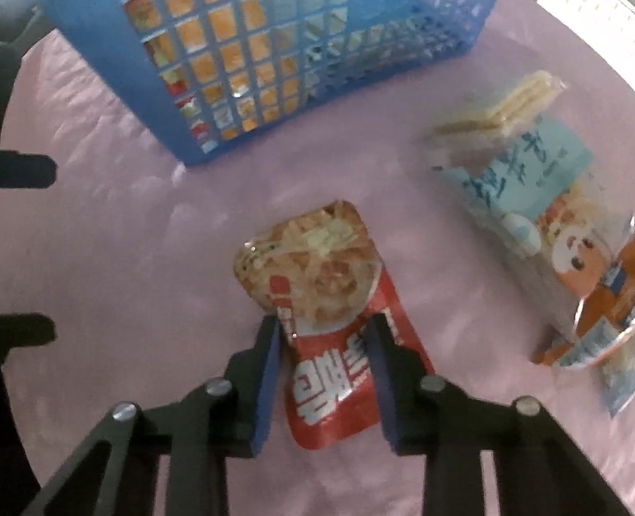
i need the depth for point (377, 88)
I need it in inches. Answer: Approximately 6.7 in.
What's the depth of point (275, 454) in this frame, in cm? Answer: Approximately 11.6 cm.
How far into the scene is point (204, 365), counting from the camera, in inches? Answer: Approximately 5.1 in.
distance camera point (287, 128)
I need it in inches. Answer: Approximately 6.5 in.
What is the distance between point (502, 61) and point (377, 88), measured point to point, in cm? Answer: Approximately 11.4 cm.
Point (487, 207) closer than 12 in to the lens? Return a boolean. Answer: True
